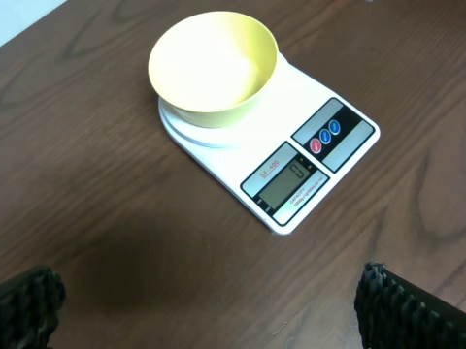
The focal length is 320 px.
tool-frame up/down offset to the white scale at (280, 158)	1.8 inches down
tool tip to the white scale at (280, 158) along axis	8.2 inches
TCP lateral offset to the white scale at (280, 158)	2.6 inches right
